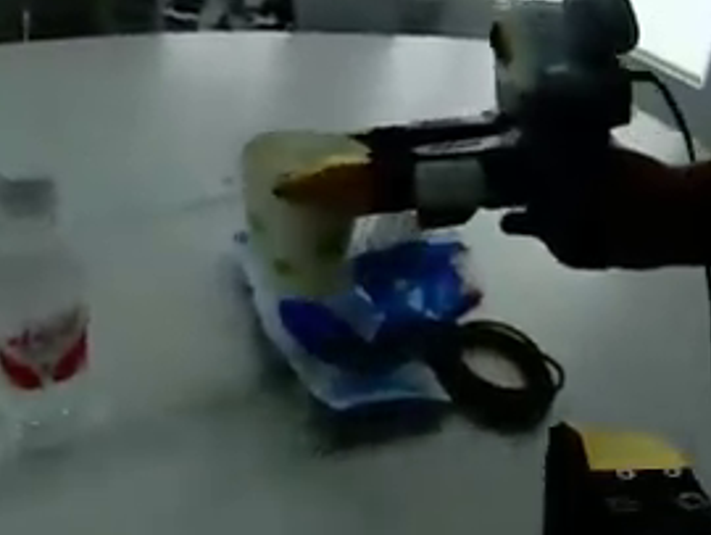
Which is further off, pixel [488, 254] or pixel [401, 156]?
=> pixel [488, 254]
What's the z-distance of pixel [46, 225] from the camera? Use m. Digits only.
=> 0.208
Looking at this photo, what's the depth of pixel [391, 459]? Use m. Digits only.
=> 0.339
Is pixel [491, 330] set back farther from the camera than pixel [256, 512]? True or false?
=> true
What's the range from the camera to pixel [604, 333]? Use m. Digits only.
=> 0.478
Distance of pixel [256, 512] relative to pixel [488, 254]? Use m. Digits only.
=> 0.342
